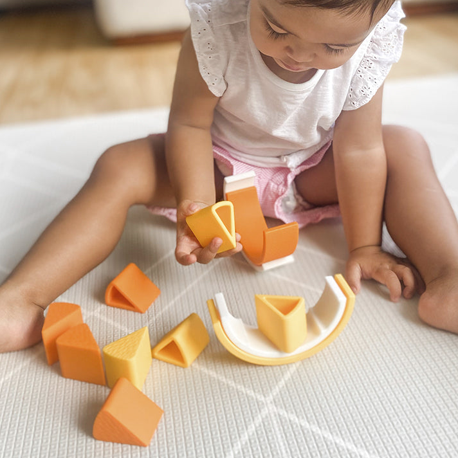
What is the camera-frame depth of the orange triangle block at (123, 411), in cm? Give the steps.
Edge pixels: (125, 378), (98, 440)
Real span parallel to the image plane ≈ 5.1 cm
Span in the image = sqrt((125 - 98)^2 + (440 - 378)^2) = 68 px
Focal length ≈ 580 px
Distance = focal length * real span / span in the image = 580 * 5.1 / 68 = 43.5 cm
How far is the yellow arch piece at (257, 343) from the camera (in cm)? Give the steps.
Edge pixels: (211, 321), (355, 299)
Real span parallel to the image plane ≈ 12.7 cm
Span in the image = sqrt((355 - 211)^2 + (321 - 299)^2) = 146 px
Distance = focal length * real span / span in the image = 580 * 12.7 / 146 = 50.5 cm
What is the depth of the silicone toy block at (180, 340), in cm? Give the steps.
Edge pixels: (197, 314), (155, 358)
Real span parallel to the image plane ≈ 5.3 cm
Span in the image = sqrt((197 - 155)^2 + (358 - 314)^2) = 61 px
Distance = focal length * real span / span in the image = 580 * 5.3 / 61 = 50.4 cm
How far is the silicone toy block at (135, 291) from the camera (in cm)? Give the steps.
Edge pixels: (106, 304), (141, 270)
Real span parallel to the image plane ≈ 4.9 cm
Span in the image = sqrt((141 - 106)^2 + (304 - 270)^2) = 49 px
Distance = focal length * real span / span in the image = 580 * 4.9 / 49 = 58.0 cm
